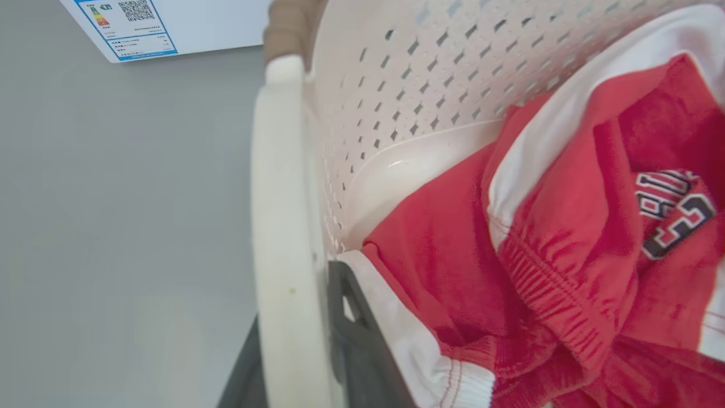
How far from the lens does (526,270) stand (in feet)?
0.525

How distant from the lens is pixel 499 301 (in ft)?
0.558

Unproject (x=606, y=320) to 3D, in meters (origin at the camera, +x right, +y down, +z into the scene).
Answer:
(0.093, 0.045, 0.149)

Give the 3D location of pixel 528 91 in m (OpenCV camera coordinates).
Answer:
(0.088, -0.060, 0.219)

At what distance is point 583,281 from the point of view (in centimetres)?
15.3

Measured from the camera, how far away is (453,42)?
0.180 meters

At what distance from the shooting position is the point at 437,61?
0.186m

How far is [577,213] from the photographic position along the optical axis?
0.508ft

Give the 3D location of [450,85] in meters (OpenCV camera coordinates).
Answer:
(0.043, -0.059, 0.202)

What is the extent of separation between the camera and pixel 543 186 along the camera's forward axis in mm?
166

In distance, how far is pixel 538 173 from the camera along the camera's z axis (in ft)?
0.560

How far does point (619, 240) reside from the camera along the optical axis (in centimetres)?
15.9
